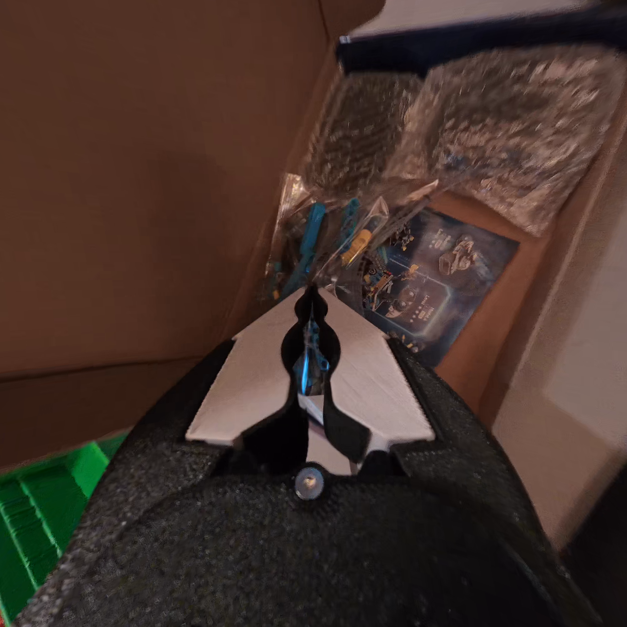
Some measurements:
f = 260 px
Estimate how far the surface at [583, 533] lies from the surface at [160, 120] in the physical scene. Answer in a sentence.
A straight line from the surface at [160, 120] to the surface at [583, 533] would be 35.8 centimetres long.
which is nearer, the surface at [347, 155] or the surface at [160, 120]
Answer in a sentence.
Between the surface at [347, 155] and the surface at [160, 120], the one more in the foreground is the surface at [160, 120].
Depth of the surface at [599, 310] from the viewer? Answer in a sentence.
From the lens, the surface at [599, 310] is about 18.5 centimetres away.
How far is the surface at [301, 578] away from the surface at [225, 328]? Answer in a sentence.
Taking depth into account, the surface at [301, 578] and the surface at [225, 328] are 23.3 centimetres apart.
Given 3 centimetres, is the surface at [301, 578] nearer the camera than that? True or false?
False
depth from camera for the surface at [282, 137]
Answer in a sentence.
The estimated depth of the surface at [282, 137] from the camera is 23.1 centimetres.
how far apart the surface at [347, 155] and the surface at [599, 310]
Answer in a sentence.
The Euclidean distance from the surface at [347, 155] to the surface at [599, 310] measures 23.3 centimetres.
